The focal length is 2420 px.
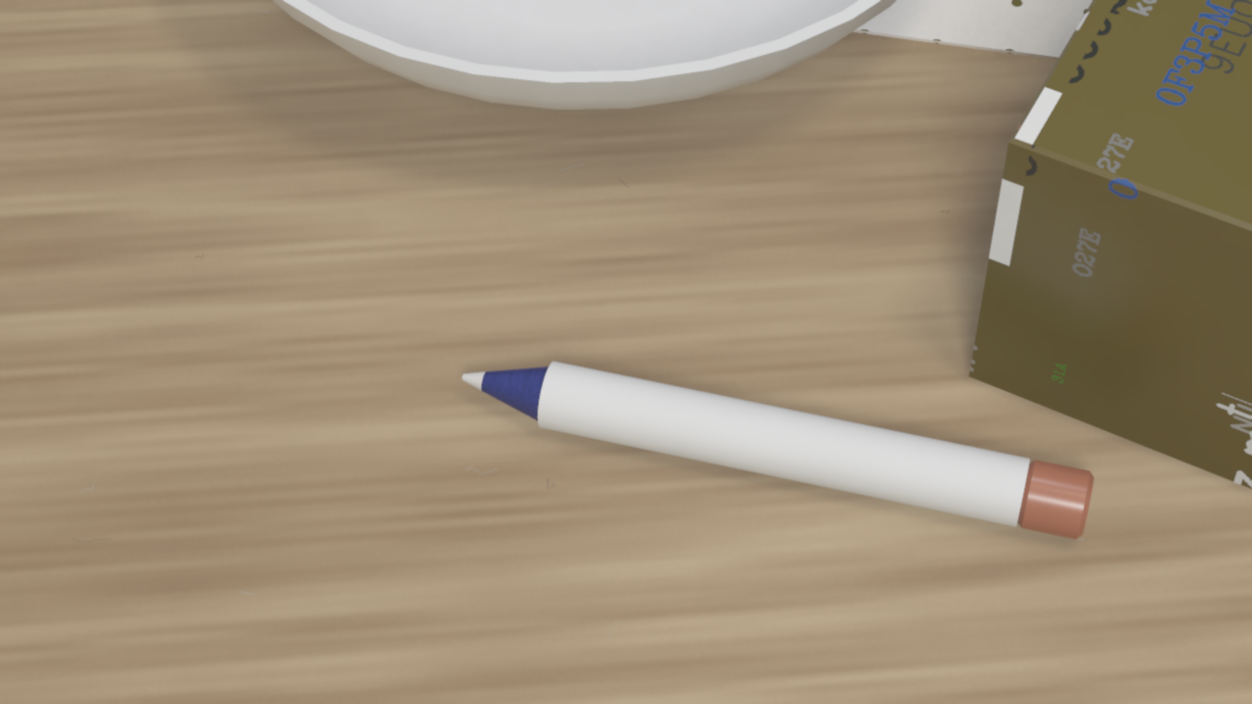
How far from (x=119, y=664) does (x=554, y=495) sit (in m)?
0.09

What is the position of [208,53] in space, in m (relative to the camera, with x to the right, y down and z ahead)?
(-0.096, -0.069, 0.556)

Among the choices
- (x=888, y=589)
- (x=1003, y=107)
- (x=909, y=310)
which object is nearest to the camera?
(x=888, y=589)

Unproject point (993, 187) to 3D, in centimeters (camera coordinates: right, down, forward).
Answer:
(8.0, -3.6, 52.9)

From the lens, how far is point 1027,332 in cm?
47.5

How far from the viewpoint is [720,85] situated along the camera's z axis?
0.50m

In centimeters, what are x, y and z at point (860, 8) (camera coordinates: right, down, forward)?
(4.8, -7.1, 50.0)

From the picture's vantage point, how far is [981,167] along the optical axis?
20.96 inches

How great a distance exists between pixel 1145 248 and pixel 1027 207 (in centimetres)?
2.3

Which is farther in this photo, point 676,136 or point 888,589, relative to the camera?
point 676,136

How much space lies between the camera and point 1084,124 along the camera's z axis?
1.448ft

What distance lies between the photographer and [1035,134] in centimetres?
44.0

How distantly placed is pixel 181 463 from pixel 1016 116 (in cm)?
20.0

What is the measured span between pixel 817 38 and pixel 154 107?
0.504 ft

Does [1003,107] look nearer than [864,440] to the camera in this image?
No

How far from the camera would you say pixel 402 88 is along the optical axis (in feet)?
1.80

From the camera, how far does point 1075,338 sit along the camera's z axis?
0.47 meters

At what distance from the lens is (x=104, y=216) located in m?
0.53

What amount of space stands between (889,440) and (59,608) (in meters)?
0.16

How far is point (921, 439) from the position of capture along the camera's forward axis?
471 mm

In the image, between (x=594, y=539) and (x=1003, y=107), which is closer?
(x=594, y=539)

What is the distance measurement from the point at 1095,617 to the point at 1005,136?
0.12 m

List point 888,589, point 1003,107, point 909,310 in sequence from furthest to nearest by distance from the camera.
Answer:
1. point 1003,107
2. point 909,310
3. point 888,589
